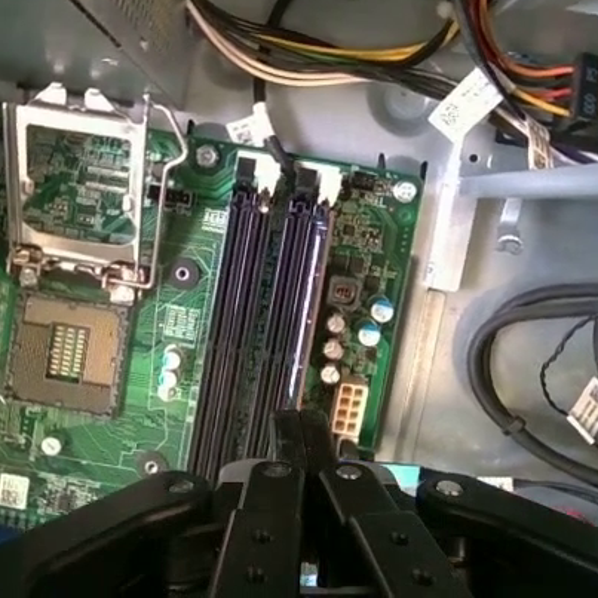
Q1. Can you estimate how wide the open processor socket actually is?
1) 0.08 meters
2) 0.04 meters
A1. 2) 0.04 meters

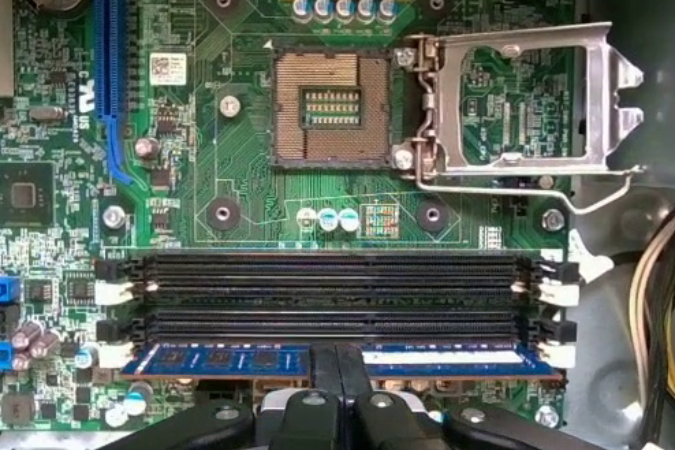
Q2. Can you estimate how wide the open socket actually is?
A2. 0.04 meters.

